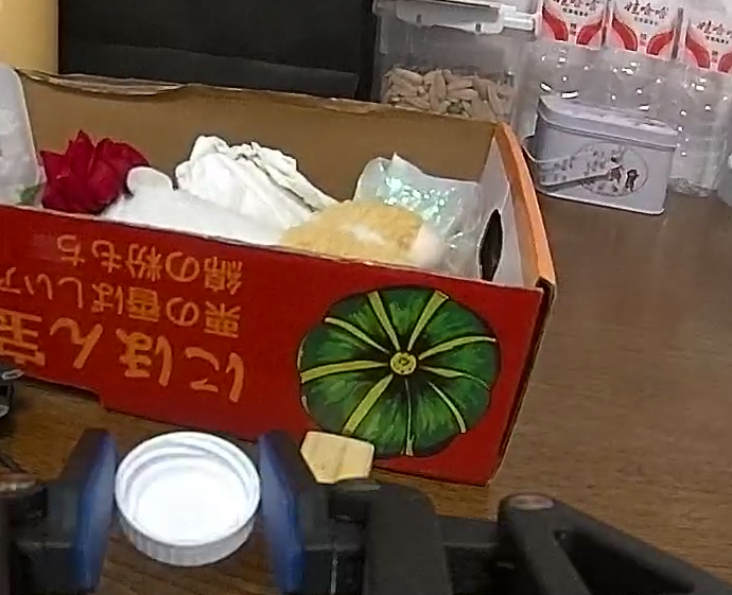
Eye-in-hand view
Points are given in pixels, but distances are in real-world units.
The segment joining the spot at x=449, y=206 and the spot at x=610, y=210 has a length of 26.9 cm.
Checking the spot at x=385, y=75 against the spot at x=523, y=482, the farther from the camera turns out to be the spot at x=385, y=75.
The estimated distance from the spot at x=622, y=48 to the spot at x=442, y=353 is 47.7 cm.
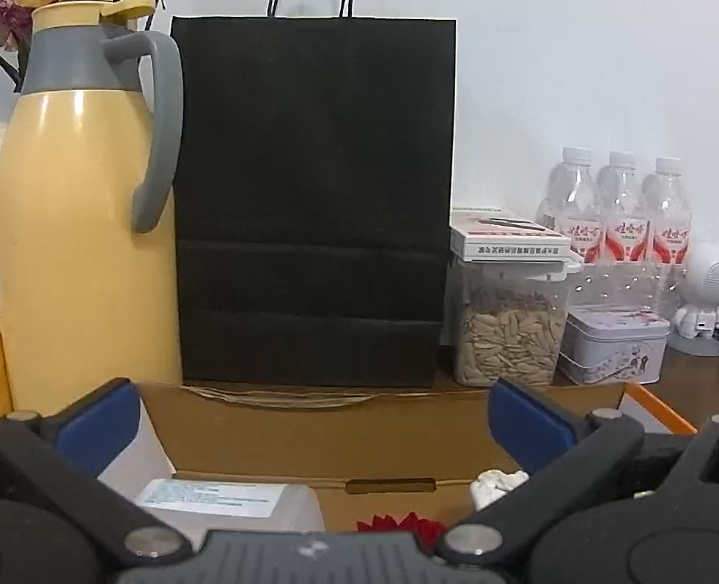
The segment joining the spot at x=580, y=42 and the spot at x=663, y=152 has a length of 17.2 cm.
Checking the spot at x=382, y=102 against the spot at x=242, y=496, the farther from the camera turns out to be the spot at x=382, y=102.
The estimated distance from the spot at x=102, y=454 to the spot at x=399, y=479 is 26.1 cm.
